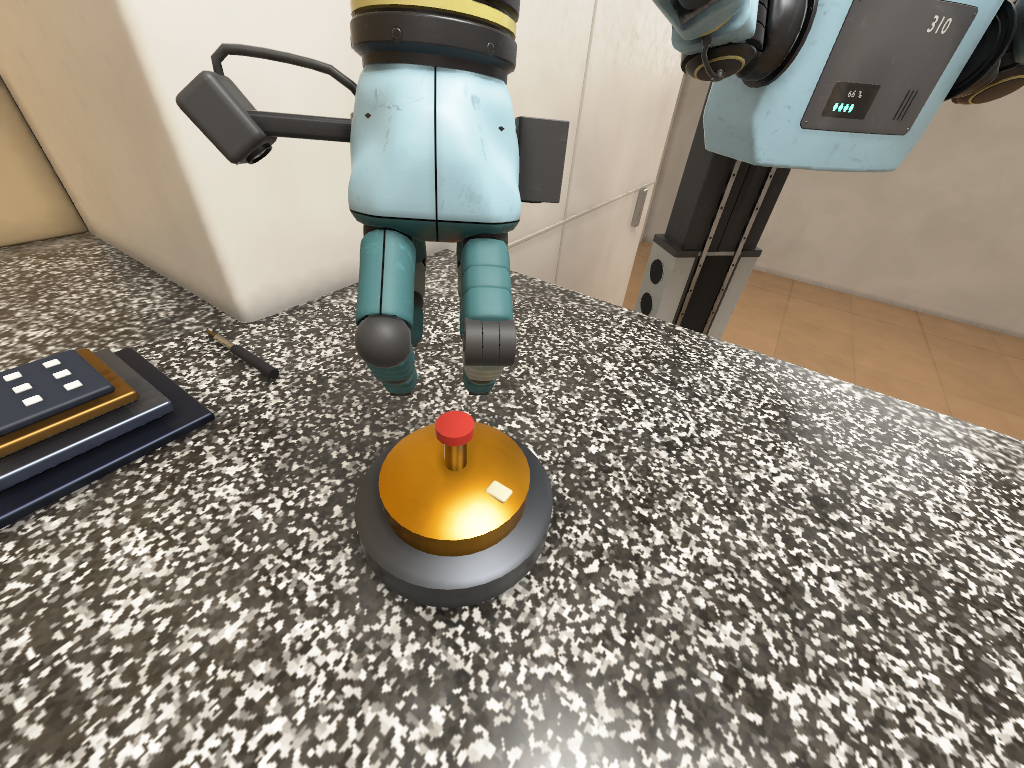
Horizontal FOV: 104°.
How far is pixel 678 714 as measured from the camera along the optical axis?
0.231 m

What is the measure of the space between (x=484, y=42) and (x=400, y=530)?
0.840 ft

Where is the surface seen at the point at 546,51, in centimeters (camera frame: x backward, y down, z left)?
(-80.3, -66.8, -6.9)

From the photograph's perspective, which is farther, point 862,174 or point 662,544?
point 862,174

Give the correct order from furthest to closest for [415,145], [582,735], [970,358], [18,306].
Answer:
[970,358] > [18,306] > [582,735] > [415,145]

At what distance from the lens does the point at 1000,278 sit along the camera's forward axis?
2624mm

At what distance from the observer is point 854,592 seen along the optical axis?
0.295 m

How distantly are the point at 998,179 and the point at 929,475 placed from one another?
138.85 inches

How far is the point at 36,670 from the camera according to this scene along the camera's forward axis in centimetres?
22.6

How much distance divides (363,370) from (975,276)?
402.5 centimetres

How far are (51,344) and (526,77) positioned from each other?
2.796 feet

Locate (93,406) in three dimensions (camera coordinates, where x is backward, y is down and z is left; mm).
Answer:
(-334, 19, 349)

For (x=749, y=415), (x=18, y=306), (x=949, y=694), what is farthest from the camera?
(x=18, y=306)

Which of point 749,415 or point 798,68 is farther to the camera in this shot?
point 798,68

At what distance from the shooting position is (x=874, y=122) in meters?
0.576

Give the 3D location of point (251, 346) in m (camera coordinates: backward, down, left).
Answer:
(-0.485, -0.046, 0.316)

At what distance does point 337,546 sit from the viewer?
11.64 inches

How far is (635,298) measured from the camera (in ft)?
9.097

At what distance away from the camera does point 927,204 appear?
8.685ft

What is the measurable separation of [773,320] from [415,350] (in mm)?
2865

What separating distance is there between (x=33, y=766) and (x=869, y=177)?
4.027m

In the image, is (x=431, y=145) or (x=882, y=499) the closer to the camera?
(x=431, y=145)

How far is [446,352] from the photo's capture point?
0.504 m
